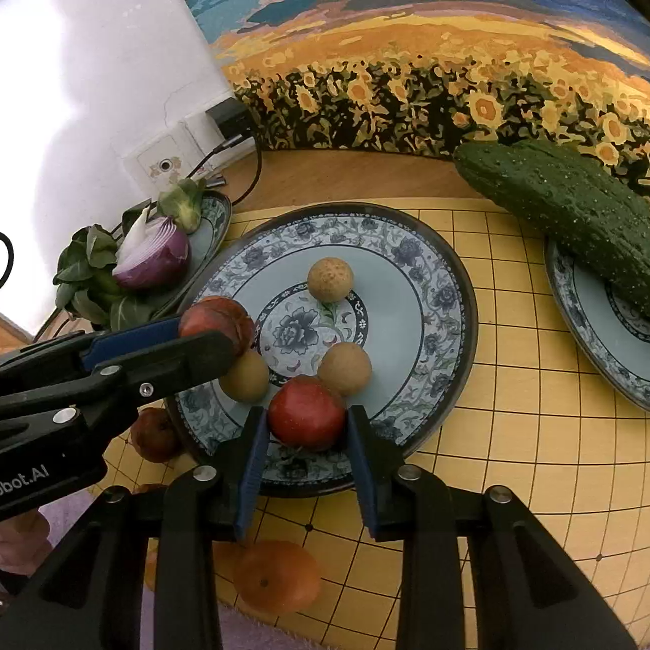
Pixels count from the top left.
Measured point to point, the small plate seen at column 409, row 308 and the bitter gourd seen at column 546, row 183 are 0.103 meters apart.
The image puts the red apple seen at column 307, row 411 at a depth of 0.108 meters.
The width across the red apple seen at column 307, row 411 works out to 0.029 meters.
